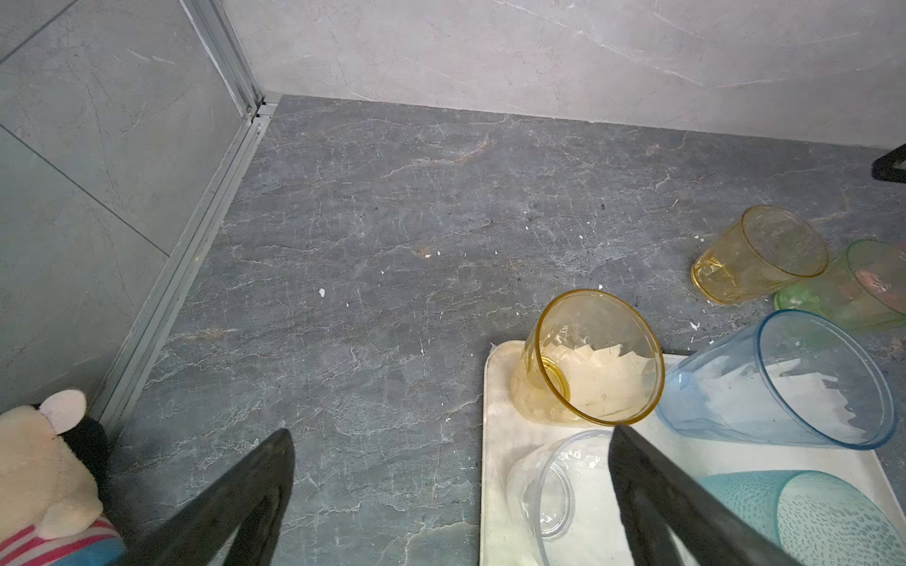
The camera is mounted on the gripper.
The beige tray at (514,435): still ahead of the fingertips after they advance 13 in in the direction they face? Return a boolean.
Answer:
False
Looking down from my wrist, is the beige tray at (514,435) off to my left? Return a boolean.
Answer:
False
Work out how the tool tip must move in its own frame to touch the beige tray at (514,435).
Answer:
Right by 2.4 in; down by 7.2 in; forward by 5.7 in
